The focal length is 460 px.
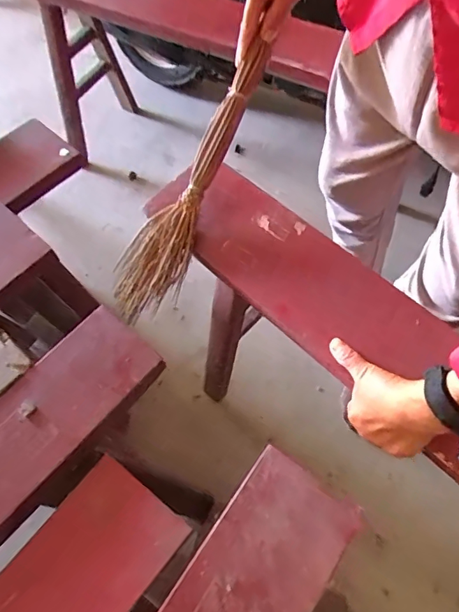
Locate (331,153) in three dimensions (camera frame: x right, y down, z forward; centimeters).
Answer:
(15.1, -22.4, 67.6)

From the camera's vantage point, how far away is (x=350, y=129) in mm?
635

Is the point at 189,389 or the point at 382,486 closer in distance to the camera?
the point at 382,486

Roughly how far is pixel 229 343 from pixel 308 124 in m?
1.633

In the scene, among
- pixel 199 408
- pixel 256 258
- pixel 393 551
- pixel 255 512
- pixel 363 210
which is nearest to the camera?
pixel 255 512

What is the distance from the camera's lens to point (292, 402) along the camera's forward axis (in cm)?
100.1

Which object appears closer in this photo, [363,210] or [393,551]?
[363,210]

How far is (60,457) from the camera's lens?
1.682 feet

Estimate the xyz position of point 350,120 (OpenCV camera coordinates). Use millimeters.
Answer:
(166, -253, 627)

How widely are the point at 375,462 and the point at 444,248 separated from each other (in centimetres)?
49.4

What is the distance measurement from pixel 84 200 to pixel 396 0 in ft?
3.085

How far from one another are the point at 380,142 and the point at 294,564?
523 millimetres

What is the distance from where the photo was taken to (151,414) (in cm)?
94.5

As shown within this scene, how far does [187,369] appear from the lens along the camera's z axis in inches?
41.22

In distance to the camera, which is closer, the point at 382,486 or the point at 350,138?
the point at 350,138

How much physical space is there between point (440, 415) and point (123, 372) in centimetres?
34.5

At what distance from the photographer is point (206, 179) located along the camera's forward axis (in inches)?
23.67

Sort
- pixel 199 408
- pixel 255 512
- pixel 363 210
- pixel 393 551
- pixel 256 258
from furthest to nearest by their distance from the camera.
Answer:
pixel 199 408
pixel 393 551
pixel 363 210
pixel 256 258
pixel 255 512

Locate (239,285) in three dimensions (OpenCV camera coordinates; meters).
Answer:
(0.012, -0.026, 0.578)

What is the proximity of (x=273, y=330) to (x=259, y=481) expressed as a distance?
0.580 m

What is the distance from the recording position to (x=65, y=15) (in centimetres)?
106.9

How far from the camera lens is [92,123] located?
127.0cm

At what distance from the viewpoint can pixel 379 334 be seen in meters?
0.534
